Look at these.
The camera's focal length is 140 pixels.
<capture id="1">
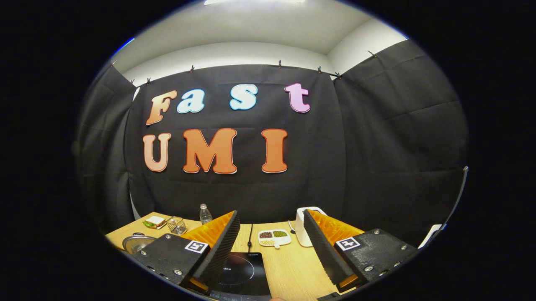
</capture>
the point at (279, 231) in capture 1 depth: 620mm
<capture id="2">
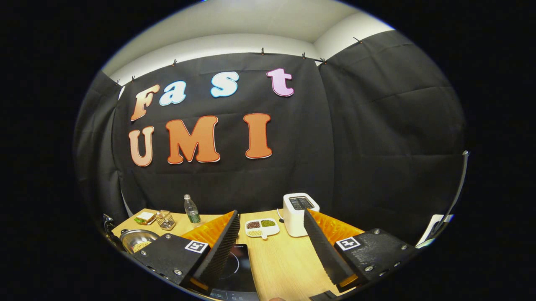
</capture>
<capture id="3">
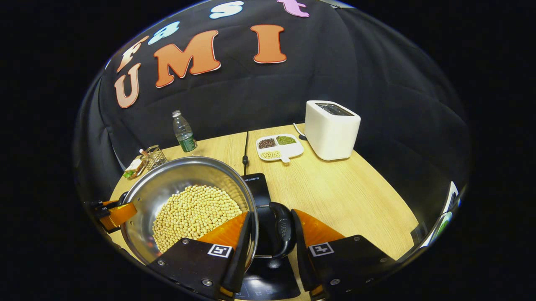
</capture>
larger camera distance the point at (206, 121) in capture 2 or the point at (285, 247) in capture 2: The point at (206, 121) in capture 2
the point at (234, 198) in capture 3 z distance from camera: 207mm
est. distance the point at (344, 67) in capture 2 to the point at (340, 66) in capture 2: 54mm
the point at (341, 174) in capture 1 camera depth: 916mm
